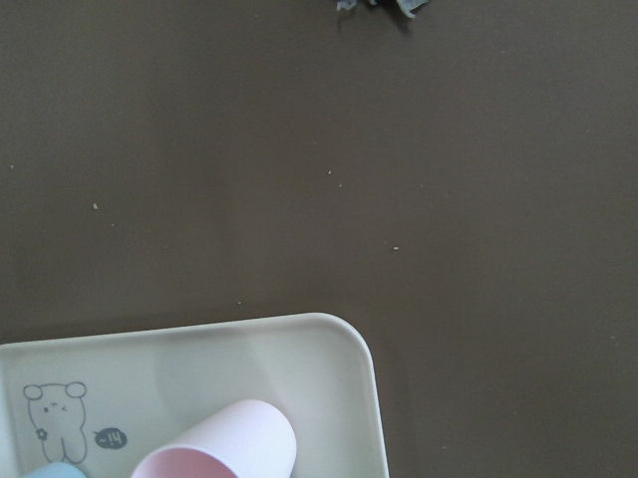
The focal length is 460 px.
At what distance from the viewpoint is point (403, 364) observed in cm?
27.8

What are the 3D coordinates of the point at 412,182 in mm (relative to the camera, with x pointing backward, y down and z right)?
(-269, -32, 54)

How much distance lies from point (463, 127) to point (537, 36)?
60 millimetres

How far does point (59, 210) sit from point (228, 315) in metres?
0.15

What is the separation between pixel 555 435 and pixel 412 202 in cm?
15.4

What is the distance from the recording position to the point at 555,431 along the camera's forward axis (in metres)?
0.26

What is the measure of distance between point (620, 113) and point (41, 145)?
0.37 meters

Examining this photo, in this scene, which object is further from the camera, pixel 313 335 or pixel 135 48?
pixel 135 48

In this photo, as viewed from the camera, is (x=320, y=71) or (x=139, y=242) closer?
(x=320, y=71)

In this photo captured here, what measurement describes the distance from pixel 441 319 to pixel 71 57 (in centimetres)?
30.7

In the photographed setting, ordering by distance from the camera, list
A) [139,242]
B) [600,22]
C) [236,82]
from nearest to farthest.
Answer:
[600,22], [236,82], [139,242]

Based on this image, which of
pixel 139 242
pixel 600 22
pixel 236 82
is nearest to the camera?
pixel 600 22

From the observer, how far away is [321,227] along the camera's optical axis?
11.23 inches

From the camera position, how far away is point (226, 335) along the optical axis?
305 mm

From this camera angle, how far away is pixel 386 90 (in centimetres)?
26.9

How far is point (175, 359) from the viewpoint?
1.040 ft

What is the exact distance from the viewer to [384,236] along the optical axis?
10.85 inches

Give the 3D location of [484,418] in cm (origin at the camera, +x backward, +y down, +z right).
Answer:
(-26.7, 10.5, 9.6)

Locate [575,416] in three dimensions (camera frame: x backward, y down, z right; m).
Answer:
(-0.254, 0.099, 0.141)

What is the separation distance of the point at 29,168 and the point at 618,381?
408 millimetres

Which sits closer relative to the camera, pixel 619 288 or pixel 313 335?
pixel 619 288

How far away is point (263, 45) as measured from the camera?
0.942 feet

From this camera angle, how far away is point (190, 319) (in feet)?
1.03
